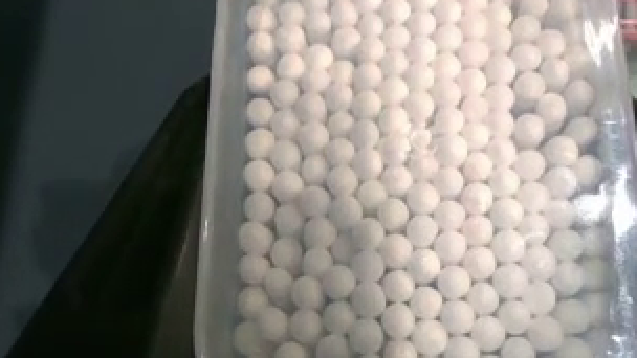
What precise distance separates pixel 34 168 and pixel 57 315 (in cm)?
12.1

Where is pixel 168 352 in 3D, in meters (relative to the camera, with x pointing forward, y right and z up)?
(0.093, -0.019, -0.023)

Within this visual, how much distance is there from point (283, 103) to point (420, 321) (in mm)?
39

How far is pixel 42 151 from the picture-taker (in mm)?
202

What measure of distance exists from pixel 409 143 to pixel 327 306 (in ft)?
0.088

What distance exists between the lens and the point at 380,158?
104 mm

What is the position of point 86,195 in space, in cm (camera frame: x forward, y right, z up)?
(19.8, -6.4, -0.4)

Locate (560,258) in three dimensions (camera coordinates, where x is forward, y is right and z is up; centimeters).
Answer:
(9.7, 3.4, -1.1)

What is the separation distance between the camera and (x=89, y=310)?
9.1 centimetres

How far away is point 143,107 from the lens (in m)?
0.203

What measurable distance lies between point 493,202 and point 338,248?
0.077ft

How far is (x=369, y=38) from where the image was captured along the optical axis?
4.26 inches

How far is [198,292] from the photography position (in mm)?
103

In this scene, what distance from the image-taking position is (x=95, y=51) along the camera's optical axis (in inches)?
8.16

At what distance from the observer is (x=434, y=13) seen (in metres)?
0.108

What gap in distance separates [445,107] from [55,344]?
6.2 centimetres

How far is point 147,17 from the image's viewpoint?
8.17 inches
